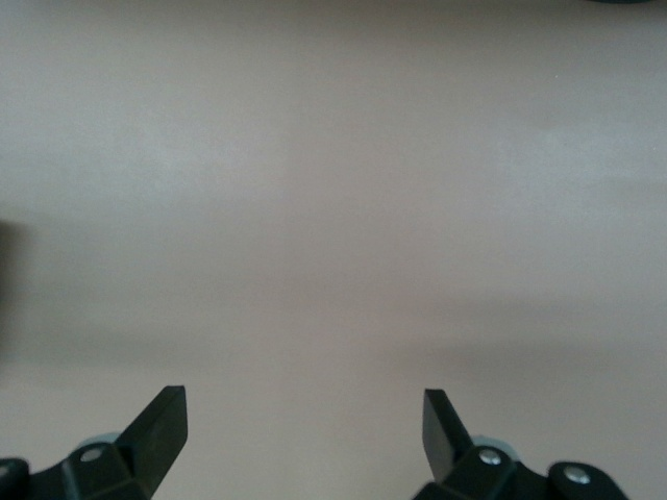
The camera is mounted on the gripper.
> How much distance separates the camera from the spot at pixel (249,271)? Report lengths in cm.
about 57.6 cm
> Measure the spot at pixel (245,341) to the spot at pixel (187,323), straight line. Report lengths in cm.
about 8.9 cm
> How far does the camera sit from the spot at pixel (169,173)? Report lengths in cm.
about 56.5 cm
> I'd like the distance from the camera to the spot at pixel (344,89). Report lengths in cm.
about 55.2 cm
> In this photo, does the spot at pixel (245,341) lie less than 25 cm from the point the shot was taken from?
nope
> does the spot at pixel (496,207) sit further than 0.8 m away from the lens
nope
